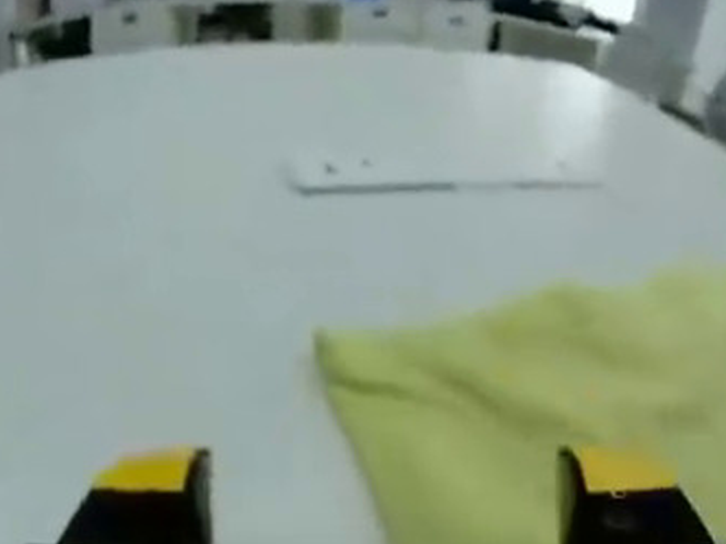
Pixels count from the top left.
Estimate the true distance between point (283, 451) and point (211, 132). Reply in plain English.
The 3D distance between point (283, 451) and point (211, 132) comes to 0.338m.

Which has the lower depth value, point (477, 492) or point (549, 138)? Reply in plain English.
Between point (549, 138) and point (477, 492), the nearer to the camera turns out to be point (477, 492).

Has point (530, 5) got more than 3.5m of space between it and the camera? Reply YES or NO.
NO

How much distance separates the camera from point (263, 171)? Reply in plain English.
From the viewpoint of this photo, point (263, 171) is 0.350m away.

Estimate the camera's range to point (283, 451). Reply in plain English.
The photo places point (283, 451) at a depth of 0.167m.

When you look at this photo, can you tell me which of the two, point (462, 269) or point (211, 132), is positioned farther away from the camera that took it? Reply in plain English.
In terms of distance to the camera, between point (462, 269) and point (211, 132) the larger belongs to point (211, 132).

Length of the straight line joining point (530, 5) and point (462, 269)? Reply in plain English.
The vector from point (530, 5) to point (462, 269) has a length of 2.686m.

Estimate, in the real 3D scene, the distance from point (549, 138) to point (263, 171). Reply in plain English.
The direct distance between point (549, 138) and point (263, 171) works out to 0.327m.

